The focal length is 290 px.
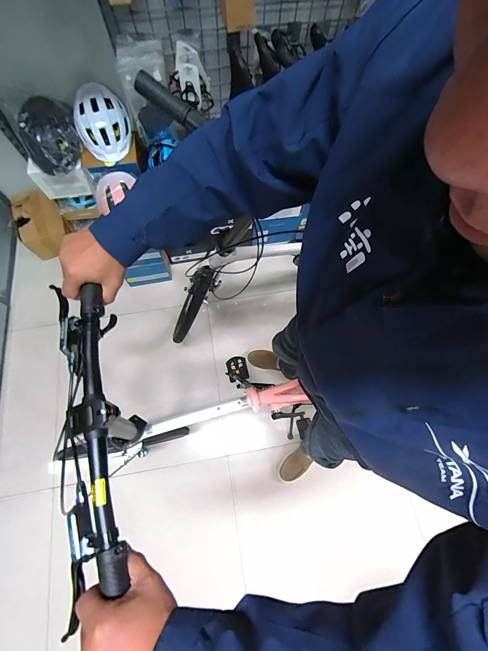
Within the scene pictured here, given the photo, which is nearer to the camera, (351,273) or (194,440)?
(351,273)

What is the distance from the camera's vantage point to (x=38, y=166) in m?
1.152

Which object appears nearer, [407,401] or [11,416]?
[407,401]

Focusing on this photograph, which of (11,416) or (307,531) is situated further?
(11,416)

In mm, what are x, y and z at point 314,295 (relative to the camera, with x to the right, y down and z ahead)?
(83, -35, 334)

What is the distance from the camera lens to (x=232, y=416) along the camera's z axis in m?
1.286

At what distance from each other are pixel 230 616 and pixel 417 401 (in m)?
0.301

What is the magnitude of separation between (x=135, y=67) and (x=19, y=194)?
1052mm

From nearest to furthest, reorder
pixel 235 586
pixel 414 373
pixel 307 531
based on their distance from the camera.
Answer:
pixel 414 373, pixel 235 586, pixel 307 531

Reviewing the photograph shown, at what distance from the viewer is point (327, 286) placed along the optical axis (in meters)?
0.308

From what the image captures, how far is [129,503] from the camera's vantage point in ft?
3.875

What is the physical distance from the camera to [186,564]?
3.616 ft

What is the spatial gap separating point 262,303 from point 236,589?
1207 millimetres

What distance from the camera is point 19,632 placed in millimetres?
1098

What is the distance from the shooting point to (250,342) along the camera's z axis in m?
1.444

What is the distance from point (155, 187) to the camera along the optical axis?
1.348 ft

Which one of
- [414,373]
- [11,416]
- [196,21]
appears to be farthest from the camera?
[11,416]

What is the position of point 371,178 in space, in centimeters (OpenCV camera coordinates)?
(11.5, -13.2, 25.8)

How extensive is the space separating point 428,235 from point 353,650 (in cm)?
33.4

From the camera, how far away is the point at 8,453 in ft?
4.204

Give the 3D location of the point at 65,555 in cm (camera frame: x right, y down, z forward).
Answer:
(-67.9, 87.4, 108.7)

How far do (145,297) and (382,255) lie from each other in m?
1.445

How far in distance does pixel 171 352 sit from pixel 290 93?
126.0 centimetres
